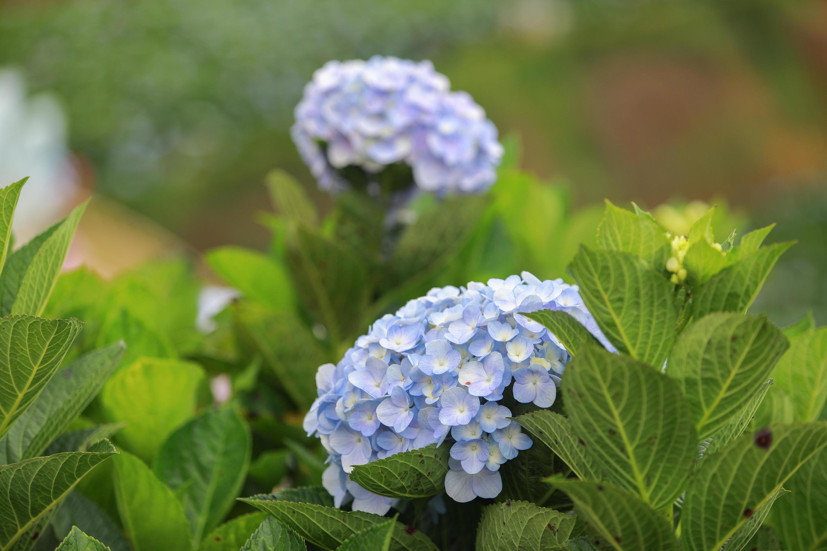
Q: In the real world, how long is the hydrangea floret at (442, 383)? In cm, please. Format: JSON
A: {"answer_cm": 19.0}
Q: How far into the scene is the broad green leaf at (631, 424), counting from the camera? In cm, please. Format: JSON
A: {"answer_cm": 55.2}
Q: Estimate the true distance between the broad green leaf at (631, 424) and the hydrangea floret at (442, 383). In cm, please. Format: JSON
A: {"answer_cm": 11.9}
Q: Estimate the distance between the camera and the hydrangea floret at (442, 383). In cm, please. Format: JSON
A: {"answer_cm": 61.2}
